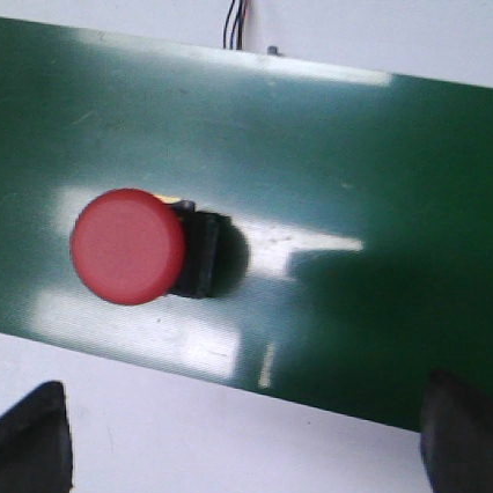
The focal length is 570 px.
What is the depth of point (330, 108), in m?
0.25
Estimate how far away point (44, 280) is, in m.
0.27
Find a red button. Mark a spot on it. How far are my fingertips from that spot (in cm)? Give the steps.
Where the fingertips would meet: at (256, 420), depth ≈ 11.7 cm
Red button: at (127, 236), depth ≈ 18.4 cm
Ahead = object depth - fingertip depth = 18.4 - 11.7 = 6.7 cm
Right of the fingertips ≈ -4.0 cm
Down from the fingertips ≈ -4.1 cm
Straight-line distance = sqrt(ahead^2 + right^2 + down^2) = sqrt(6.7^2 + (-4.0)^2 + (-4.1)^2) = 8.8 cm
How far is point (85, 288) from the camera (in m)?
0.26
